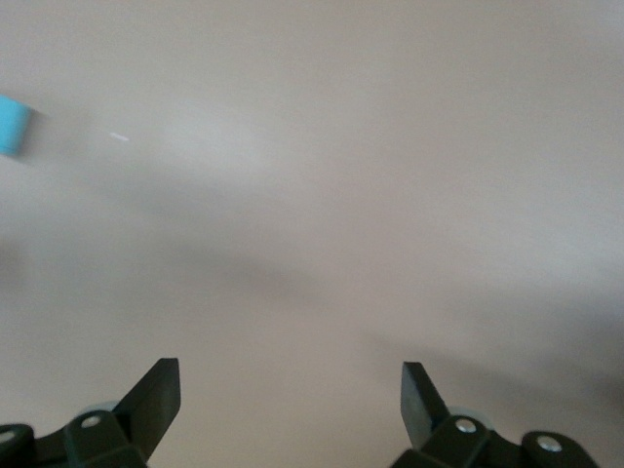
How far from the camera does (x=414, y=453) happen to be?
8.7cm

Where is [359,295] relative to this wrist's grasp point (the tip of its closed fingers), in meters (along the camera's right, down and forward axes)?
(0.052, -0.008, 0.190)

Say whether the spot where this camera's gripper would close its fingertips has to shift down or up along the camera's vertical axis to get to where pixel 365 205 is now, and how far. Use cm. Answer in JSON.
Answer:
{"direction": "up", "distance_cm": 9.3}

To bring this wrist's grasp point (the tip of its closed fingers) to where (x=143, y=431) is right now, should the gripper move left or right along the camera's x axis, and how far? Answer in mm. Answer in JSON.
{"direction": "left", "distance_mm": 44}

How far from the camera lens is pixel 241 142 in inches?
14.61

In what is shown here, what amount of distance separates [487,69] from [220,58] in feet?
0.82

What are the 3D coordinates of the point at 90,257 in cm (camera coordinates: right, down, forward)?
(-24.6, 2.2, 41.1)

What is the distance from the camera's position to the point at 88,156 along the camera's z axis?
0.41 metres

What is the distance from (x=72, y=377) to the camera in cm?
42.1

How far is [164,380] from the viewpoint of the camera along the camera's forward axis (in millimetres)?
136

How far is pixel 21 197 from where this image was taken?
0.42 meters

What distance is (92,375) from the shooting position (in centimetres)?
41.6

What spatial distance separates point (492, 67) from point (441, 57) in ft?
0.15

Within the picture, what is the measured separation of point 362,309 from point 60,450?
0.28 metres

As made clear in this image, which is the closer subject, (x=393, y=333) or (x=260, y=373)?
(x=393, y=333)

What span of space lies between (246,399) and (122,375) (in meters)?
0.14

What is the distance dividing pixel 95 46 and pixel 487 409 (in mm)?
533

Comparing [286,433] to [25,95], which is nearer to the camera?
[286,433]

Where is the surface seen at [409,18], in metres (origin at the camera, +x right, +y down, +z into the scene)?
(0.085, -0.197, 0.336)

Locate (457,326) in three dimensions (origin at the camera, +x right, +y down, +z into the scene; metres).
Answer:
(0.128, 0.079, 0.338)

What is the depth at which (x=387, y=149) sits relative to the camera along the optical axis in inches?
13.55

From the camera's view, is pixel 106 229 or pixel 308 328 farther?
pixel 106 229

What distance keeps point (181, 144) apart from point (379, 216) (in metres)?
0.21

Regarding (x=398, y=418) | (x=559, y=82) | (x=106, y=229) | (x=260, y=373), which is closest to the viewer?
(x=559, y=82)

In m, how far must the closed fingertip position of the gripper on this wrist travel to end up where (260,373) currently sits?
0.23

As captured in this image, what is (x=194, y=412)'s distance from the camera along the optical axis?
0.39 metres

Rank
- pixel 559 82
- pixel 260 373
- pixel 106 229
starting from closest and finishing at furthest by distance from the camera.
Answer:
pixel 559 82 → pixel 260 373 → pixel 106 229
